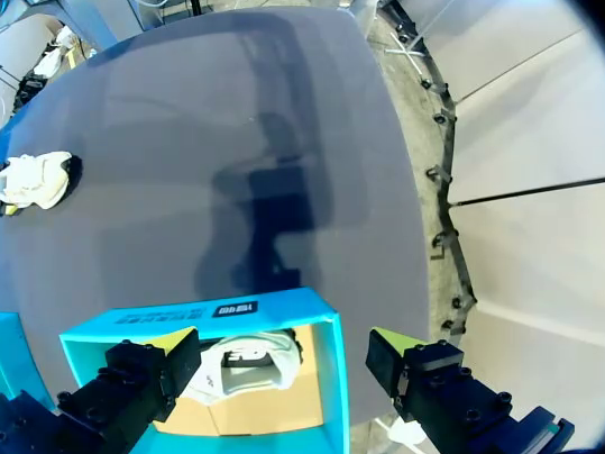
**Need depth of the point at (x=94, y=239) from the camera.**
0.305 meters

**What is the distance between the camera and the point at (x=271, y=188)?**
0.366 meters

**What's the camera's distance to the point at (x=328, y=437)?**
0.307 meters

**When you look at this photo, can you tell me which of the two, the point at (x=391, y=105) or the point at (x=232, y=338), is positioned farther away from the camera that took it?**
the point at (x=391, y=105)

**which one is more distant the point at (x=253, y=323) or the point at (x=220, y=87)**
the point at (x=220, y=87)

